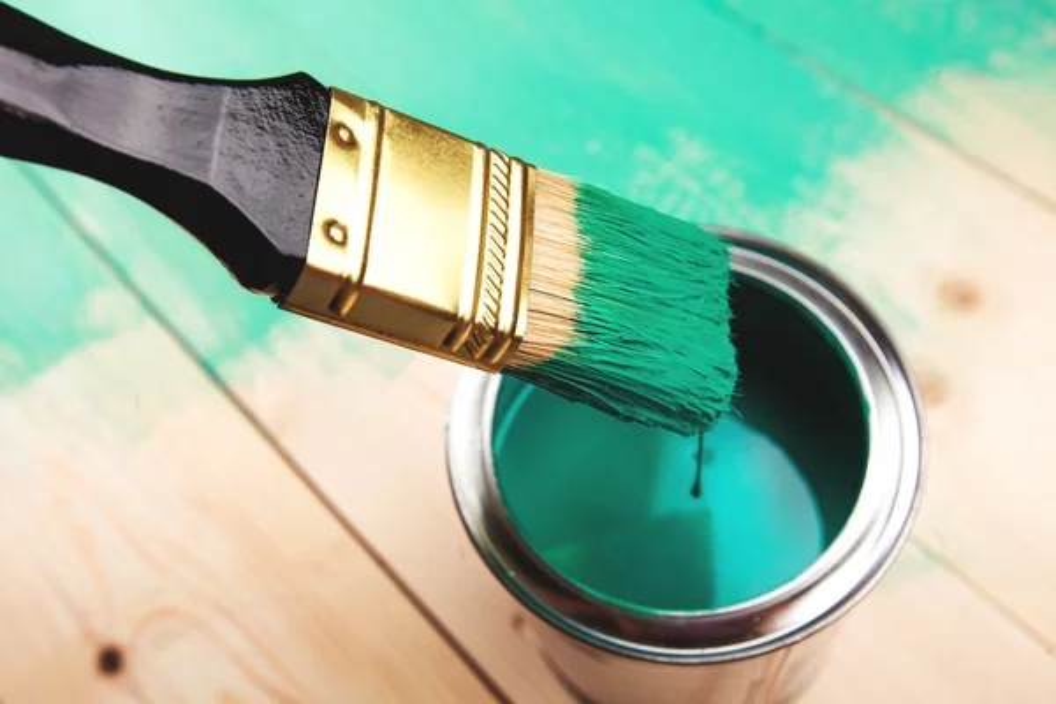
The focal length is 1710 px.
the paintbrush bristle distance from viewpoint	37 centimetres
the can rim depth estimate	38 centimetres
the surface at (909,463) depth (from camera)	39 centimetres
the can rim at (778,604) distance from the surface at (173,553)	18 centimetres
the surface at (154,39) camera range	56 centimetres
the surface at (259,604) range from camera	47 centimetres
